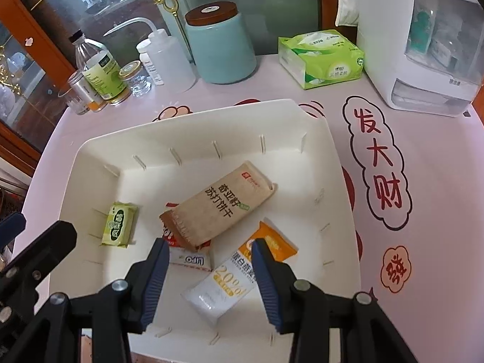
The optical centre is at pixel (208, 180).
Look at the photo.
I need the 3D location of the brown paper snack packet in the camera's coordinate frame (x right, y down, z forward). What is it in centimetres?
[-1.1, 3.6, 24.1]
